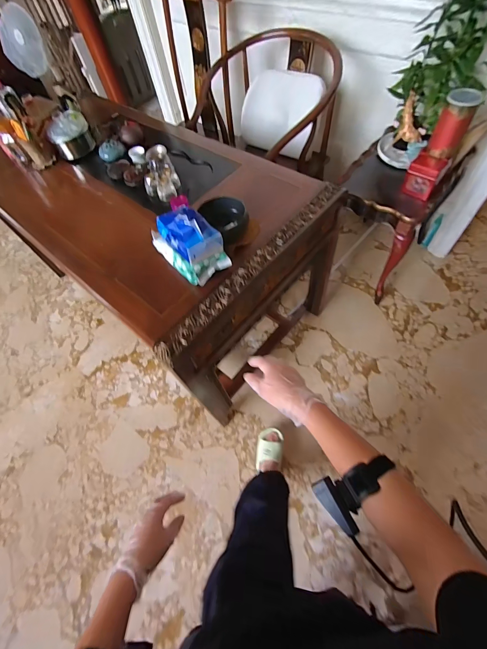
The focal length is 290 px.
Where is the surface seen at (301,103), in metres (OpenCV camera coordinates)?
(0.288, -1.104, 1.465)

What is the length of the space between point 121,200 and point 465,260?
206.9 centimetres

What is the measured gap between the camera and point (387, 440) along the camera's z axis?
4.323ft

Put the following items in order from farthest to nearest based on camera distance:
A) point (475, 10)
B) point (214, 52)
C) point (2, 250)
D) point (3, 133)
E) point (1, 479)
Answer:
point (2, 250)
point (214, 52)
point (1, 479)
point (3, 133)
point (475, 10)

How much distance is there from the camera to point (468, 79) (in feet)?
3.738

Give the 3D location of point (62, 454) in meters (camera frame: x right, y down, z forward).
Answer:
(-0.854, 0.617, 1.386)

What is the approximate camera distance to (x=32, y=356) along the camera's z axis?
1.670m

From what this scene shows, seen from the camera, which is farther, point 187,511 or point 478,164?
point 478,164

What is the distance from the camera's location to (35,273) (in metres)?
2.008

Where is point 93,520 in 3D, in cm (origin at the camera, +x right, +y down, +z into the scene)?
(-64.0, 83.6, 124.8)

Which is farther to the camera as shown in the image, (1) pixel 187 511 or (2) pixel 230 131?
(2) pixel 230 131

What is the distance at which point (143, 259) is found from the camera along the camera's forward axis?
0.976 meters

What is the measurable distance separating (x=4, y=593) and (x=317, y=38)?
2.672 meters

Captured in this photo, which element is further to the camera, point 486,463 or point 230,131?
point 230,131

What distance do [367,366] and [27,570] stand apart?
170.9 cm

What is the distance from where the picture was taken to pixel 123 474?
133.6 cm

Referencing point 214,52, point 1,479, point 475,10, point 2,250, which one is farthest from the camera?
point 2,250

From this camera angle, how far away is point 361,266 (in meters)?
1.919

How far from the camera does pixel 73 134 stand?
117.9 cm

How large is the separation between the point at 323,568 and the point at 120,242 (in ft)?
4.539

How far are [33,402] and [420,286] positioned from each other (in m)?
2.301

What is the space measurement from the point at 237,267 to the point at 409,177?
913mm

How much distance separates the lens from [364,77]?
151.9 centimetres
